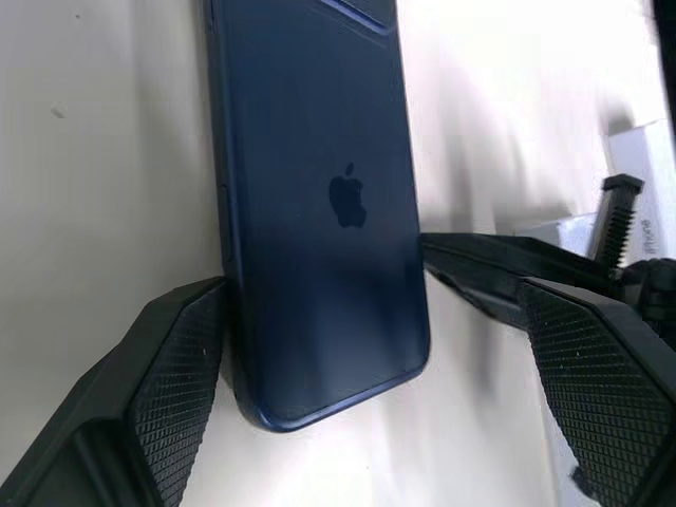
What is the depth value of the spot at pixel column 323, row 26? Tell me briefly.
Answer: Roughly 11.5 centimeters from the viewpoint.
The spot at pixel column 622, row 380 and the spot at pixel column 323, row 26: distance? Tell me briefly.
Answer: Roughly 10.9 centimeters in a straight line.
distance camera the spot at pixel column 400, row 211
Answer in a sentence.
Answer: That's 12.9 centimeters.
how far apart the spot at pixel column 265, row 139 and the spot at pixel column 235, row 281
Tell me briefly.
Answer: Close to 3.4 centimeters.
